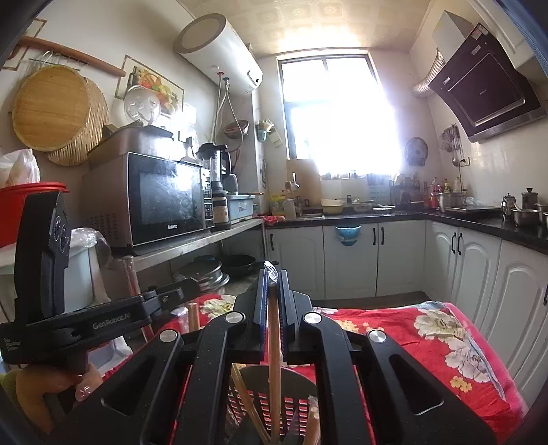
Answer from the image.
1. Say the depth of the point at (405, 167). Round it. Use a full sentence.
The camera is separated from the point at (405, 167) by 6 ft.
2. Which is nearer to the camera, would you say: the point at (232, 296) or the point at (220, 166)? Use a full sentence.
Between the point at (232, 296) and the point at (220, 166), the one closer to the camera is the point at (232, 296).
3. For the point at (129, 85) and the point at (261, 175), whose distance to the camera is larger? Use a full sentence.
Between the point at (129, 85) and the point at (261, 175), the greater distance from the camera belongs to the point at (261, 175).
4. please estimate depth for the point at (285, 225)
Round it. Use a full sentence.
The z-distance from the camera to the point at (285, 225) is 5 ft.
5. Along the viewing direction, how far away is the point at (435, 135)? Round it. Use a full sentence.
Measured from the camera, the point at (435, 135) is 5 ft away.
